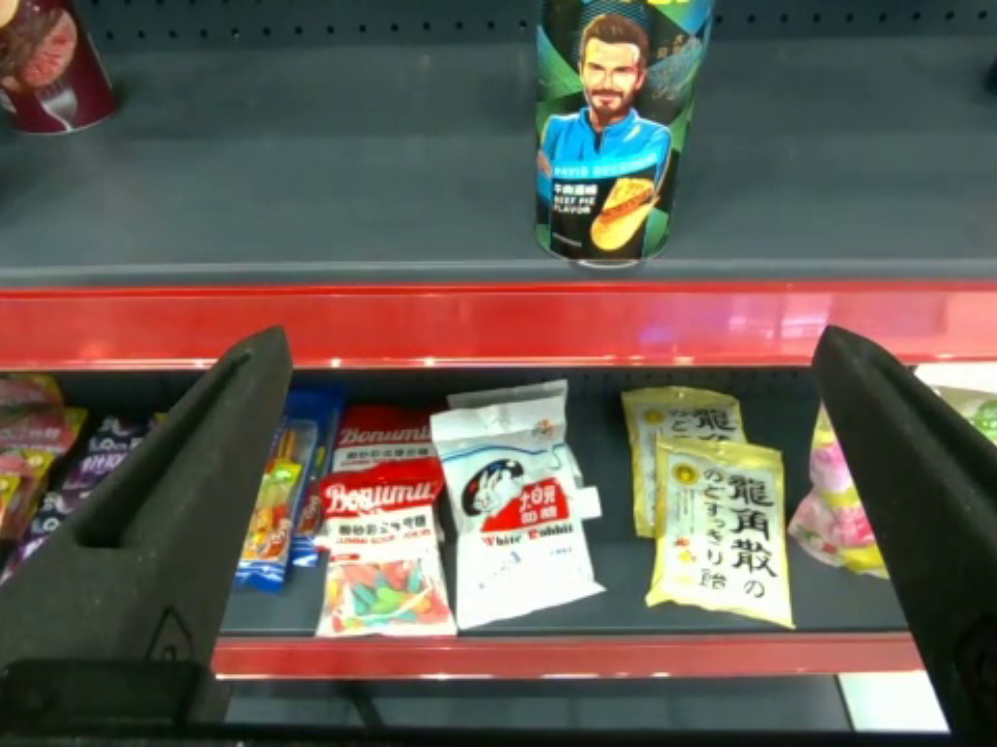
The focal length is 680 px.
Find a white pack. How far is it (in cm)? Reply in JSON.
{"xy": [524, 559], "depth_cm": 65.8}
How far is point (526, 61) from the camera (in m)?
0.51
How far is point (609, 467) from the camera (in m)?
0.76
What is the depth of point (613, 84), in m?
0.26
